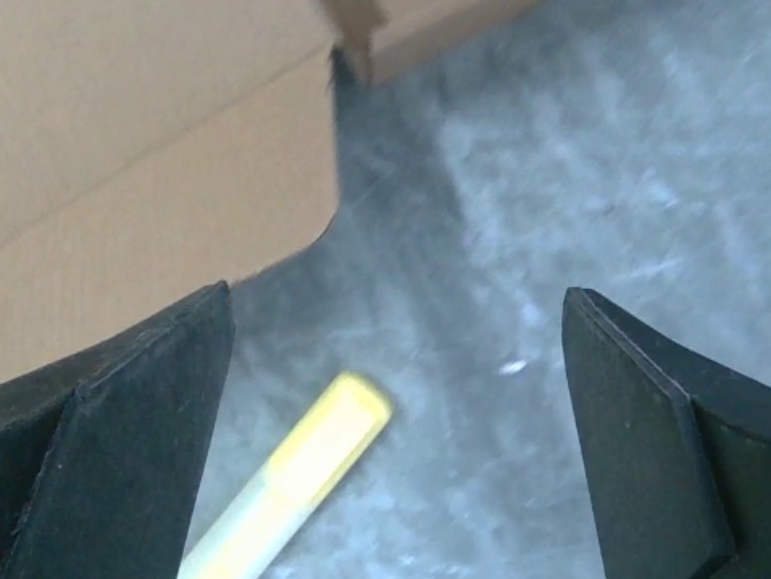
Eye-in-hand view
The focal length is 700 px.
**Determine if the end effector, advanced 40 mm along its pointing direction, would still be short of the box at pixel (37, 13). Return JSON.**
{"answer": true}

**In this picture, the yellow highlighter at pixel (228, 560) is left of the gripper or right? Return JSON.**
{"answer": "left"}

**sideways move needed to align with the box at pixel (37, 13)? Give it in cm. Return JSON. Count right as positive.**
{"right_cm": -11.0}

